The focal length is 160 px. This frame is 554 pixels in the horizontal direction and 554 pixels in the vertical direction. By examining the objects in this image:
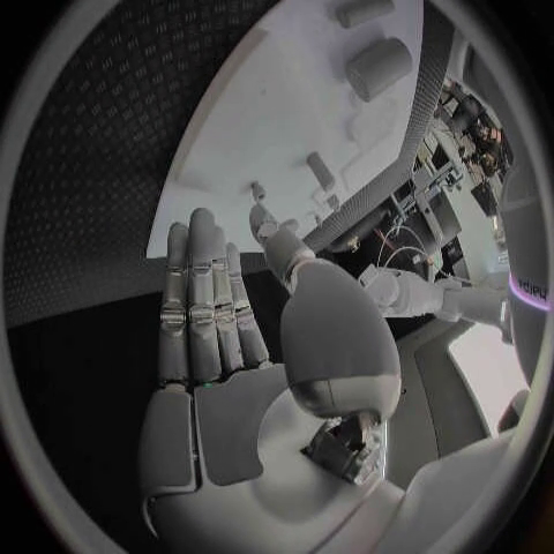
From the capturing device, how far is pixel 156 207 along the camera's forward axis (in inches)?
4.94

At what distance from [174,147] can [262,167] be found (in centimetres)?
8.5

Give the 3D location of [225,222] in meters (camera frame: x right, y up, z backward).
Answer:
(-0.062, 0.057, -0.193)

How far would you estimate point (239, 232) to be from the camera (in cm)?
23.7

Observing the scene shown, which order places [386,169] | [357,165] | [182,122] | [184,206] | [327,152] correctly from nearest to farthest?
[182,122], [184,206], [327,152], [357,165], [386,169]

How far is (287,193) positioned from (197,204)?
12.6 cm

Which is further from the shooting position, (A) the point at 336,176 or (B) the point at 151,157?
(A) the point at 336,176

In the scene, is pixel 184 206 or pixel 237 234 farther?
pixel 237 234

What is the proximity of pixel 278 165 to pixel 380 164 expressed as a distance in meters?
0.291

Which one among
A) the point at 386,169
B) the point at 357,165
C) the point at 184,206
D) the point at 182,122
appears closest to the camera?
the point at 182,122

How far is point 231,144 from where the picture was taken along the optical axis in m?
0.104

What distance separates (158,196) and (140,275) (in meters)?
0.130

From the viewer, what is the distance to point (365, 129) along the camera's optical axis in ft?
0.515

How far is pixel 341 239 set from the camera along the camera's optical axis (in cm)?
153.8

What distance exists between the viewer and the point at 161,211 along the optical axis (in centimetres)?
12.3

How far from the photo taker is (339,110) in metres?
0.118

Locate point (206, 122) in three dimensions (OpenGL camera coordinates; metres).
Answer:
(-0.044, 0.082, -0.078)

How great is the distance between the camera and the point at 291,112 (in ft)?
0.334

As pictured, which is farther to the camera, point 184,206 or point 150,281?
point 150,281

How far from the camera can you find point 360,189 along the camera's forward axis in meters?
0.361

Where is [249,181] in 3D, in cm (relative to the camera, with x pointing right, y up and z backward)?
(-2.4, 7.9, -15.0)

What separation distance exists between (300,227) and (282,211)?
126mm

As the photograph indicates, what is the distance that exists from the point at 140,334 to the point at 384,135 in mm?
504
